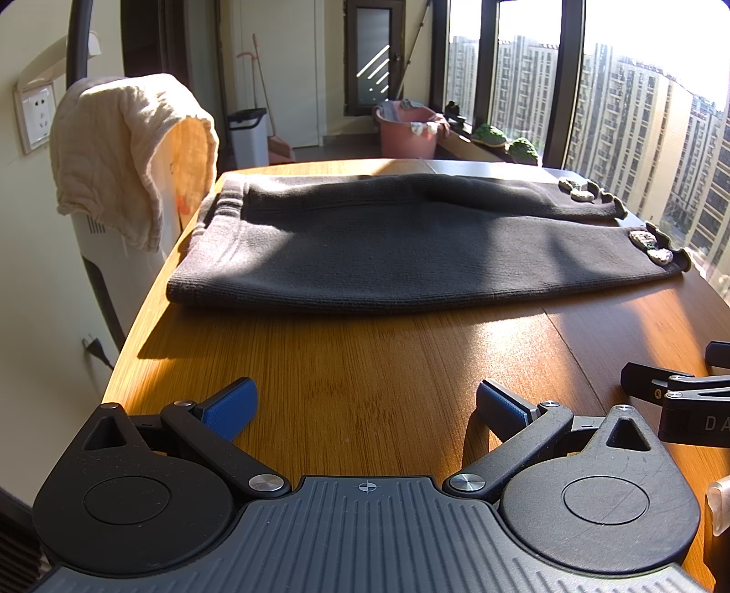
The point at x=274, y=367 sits 16.0 cm from the camera.
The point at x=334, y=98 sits 219.9 cm from the camera.
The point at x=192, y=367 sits 15.8 cm from the camera.
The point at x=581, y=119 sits 107.6 cm from the camera.
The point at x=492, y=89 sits 161.5 cm from the camera.
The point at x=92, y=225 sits 27.0 cm from the camera.
